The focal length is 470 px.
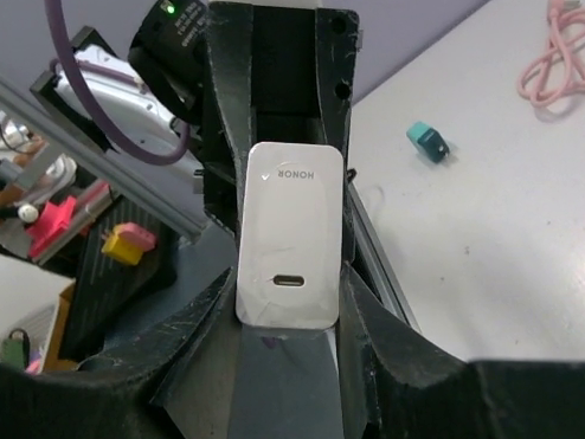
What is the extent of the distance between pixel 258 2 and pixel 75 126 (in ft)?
1.171

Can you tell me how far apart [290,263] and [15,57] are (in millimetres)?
706

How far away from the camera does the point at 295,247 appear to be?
0.133 meters

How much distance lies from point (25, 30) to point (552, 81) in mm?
698

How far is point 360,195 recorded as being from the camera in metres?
0.656

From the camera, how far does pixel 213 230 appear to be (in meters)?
0.858

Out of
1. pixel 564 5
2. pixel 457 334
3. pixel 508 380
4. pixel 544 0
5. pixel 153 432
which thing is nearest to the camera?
pixel 508 380

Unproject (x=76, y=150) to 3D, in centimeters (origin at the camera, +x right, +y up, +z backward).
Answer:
(-33.8, 10.8, -73.2)

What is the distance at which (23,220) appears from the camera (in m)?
1.366

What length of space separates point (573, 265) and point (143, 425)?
44.6 cm

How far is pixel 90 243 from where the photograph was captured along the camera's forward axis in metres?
1.146

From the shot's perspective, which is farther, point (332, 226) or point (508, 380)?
point (332, 226)

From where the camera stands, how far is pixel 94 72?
455mm

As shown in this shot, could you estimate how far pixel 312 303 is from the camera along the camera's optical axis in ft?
0.420

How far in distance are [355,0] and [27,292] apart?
1.955 metres

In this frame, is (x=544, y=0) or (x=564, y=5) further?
(x=544, y=0)

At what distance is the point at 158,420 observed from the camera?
0.225 ft

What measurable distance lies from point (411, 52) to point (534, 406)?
80.9 cm

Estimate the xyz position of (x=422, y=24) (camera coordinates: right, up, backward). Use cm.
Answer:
(20.9, 31.5, -73.6)

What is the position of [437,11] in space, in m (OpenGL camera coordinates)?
(0.231, 0.333, -0.728)

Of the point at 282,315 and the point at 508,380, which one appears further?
the point at 282,315

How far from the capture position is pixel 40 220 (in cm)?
135.9

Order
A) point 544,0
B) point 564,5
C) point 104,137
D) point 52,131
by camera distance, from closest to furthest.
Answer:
1. point 104,137
2. point 564,5
3. point 544,0
4. point 52,131
